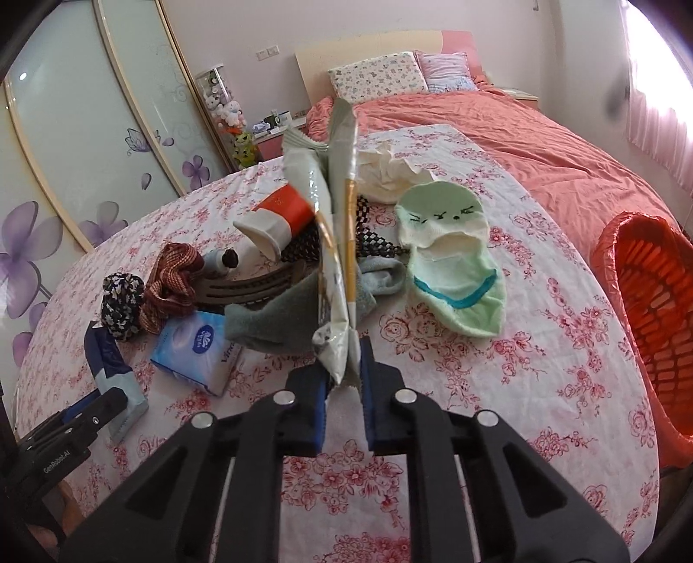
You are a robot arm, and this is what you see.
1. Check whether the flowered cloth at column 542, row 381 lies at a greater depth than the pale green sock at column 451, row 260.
no
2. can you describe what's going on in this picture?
a black two-jawed gripper is holding a shiny, crumpled wrapper over a table covered in a red and white floral cloth. small things like scrunchies, a hair comb-like item, a blue packet and a pale green sock-like item with a face are spread on the table. behind it there's a bed with coral bedding, and sliding doors with purple flowers on the left.
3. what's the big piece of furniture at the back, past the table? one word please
bed
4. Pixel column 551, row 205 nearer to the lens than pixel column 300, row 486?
no
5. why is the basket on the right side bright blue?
it isn't blue, the basket on the right is orange-red.
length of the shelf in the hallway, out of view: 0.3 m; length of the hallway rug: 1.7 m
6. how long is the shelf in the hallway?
the hallway shelf is 0.3 m long.
